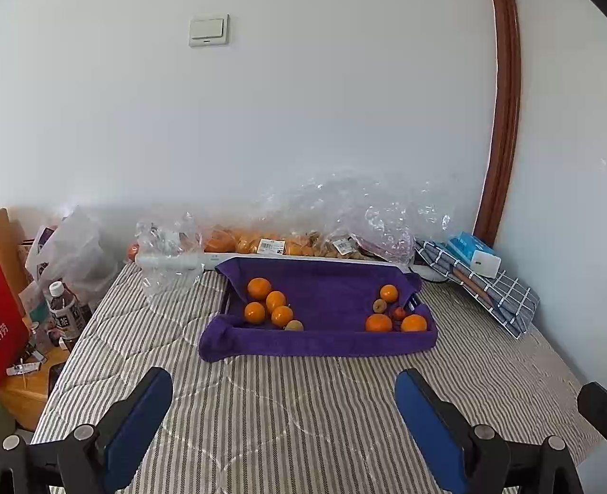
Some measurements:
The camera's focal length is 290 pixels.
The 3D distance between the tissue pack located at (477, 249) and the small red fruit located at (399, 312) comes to 30 centimeters.
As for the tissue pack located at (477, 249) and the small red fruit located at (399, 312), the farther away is the tissue pack.
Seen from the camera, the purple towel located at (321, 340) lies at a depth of 38 centimeters.
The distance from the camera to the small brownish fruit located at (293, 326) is 40 centimeters.
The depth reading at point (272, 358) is 37 centimeters.
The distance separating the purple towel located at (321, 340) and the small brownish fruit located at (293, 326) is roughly 5 centimeters.
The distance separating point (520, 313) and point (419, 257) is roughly 27 centimeters.
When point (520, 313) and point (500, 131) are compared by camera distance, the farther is point (500, 131).
